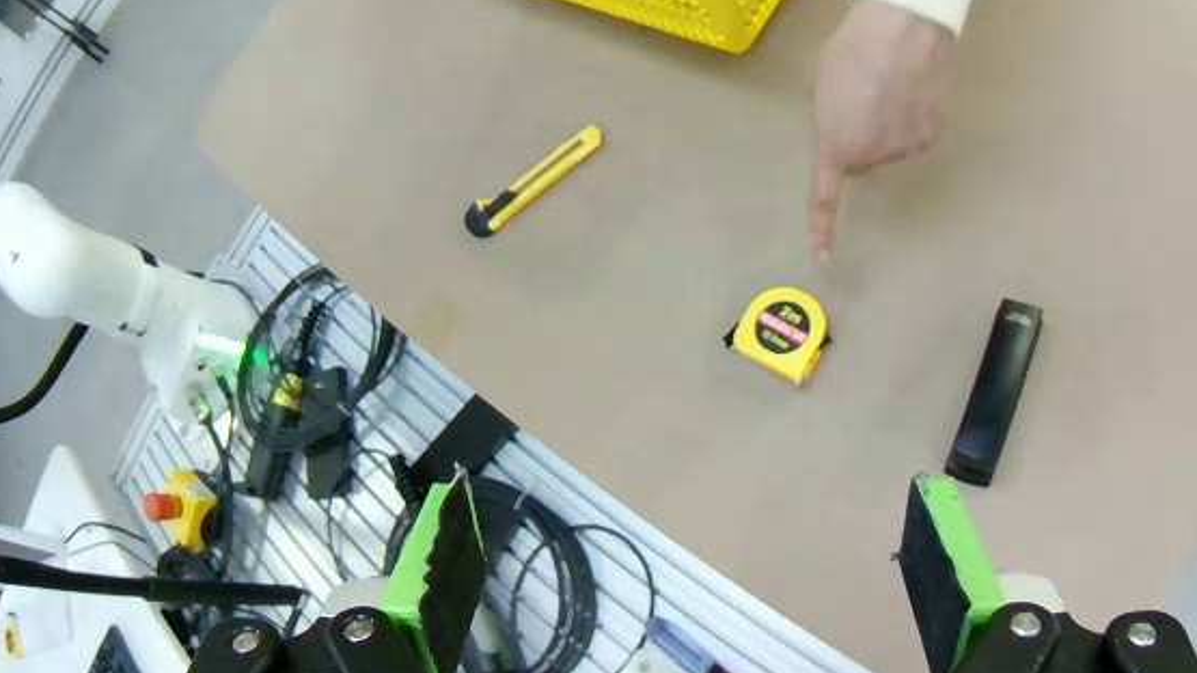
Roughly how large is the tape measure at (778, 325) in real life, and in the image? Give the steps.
True size ≈ 6.2 cm
Endpoints: (747, 307), (821, 351)
Apparent size = sqrt((821 - 747)^2 + (351 - 307)^2) = 86 px
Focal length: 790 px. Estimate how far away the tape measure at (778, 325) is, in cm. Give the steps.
Depth = focal length * true size / apparent size = 790 * 6.2 / 86 = 57.0 cm
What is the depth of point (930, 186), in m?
0.562
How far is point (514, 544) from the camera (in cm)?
71.1
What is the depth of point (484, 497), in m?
0.726
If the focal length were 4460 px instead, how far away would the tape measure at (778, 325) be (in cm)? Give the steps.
Depth = focal length * true size / apparent size = 4460 * 6.2 / 86 = 321.5 cm
